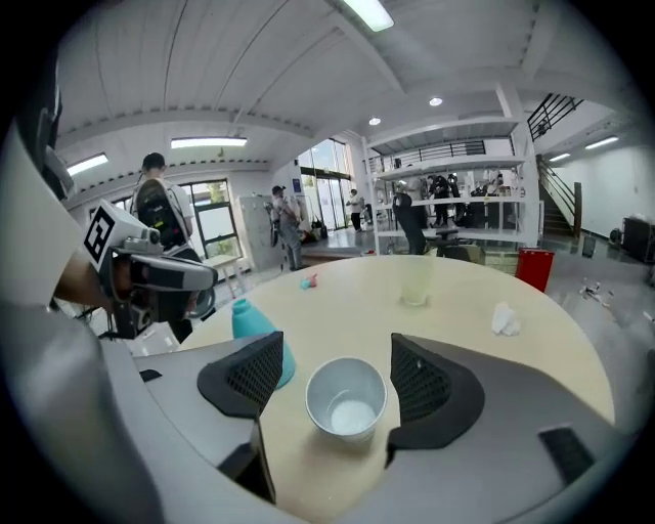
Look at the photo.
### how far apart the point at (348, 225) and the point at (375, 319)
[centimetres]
Roughly 707.1 centimetres in a straight line.

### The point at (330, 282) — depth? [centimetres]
The point at (330, 282) sits about 55.7 centimetres away.

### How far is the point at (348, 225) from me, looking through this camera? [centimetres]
Roughly 714.6 centimetres from the viewpoint.

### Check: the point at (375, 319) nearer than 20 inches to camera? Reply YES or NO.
YES.

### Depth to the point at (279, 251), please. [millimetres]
4105 millimetres or so.

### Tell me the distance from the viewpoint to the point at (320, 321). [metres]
It's about 0.352 metres away.

